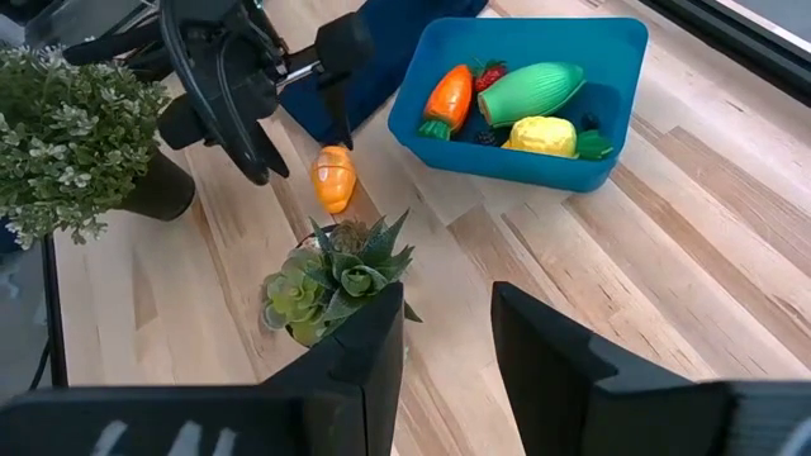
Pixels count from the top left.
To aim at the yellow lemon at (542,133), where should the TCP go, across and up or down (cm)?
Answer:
right: 9.0cm; up: 1.3cm
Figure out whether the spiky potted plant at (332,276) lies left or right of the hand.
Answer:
left
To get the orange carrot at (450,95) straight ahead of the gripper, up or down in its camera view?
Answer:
up
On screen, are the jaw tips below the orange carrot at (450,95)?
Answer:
yes
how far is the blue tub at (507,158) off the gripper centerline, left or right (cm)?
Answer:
right: 6.2cm
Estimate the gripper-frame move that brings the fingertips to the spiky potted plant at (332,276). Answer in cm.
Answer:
left: 7.0cm; down: 8.0cm; forward: 16.9cm
